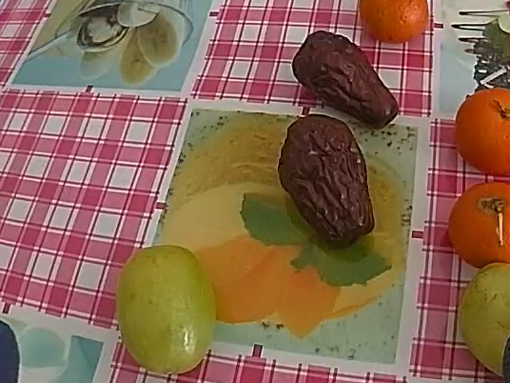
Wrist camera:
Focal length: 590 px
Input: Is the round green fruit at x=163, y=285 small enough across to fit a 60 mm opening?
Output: yes
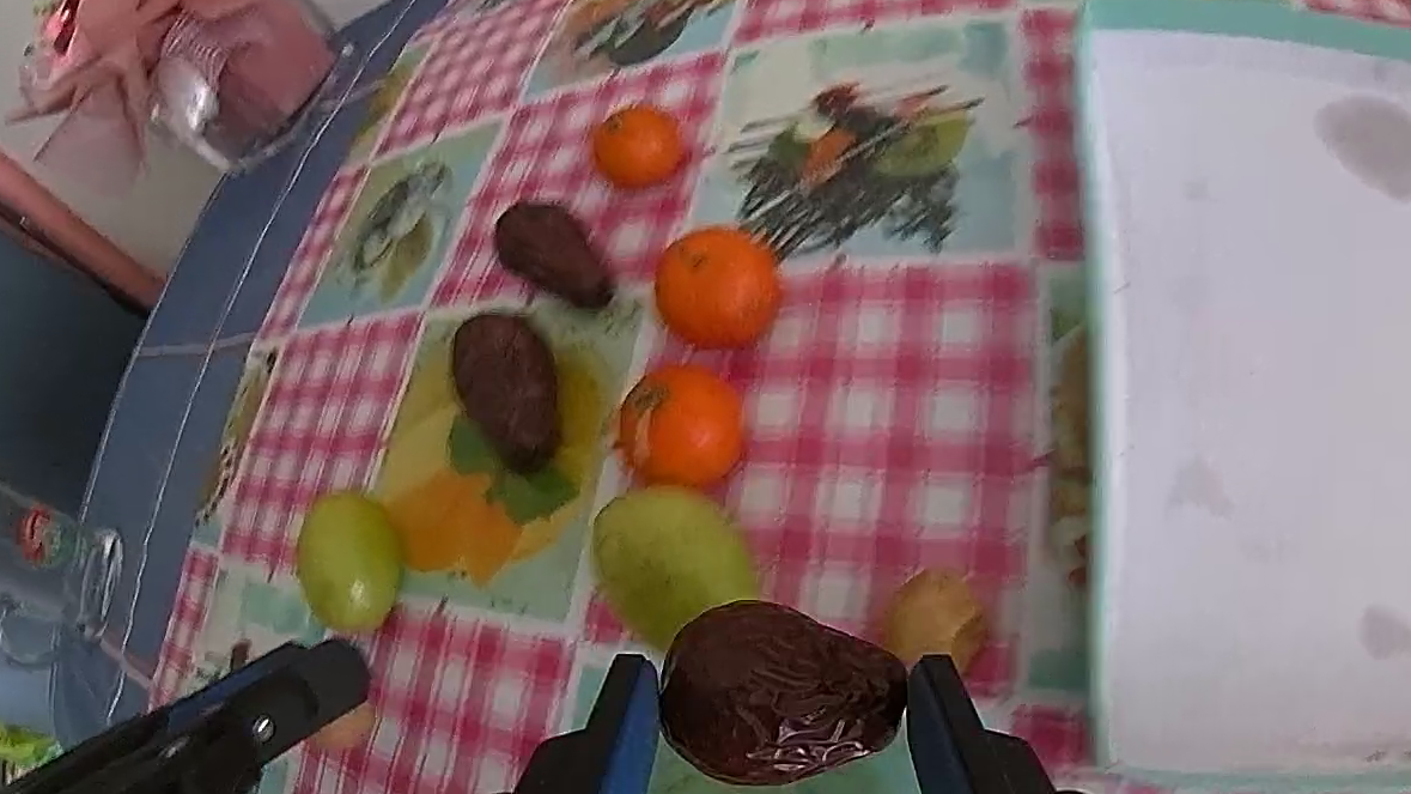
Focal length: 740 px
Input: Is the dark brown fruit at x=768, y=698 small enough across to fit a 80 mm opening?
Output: yes
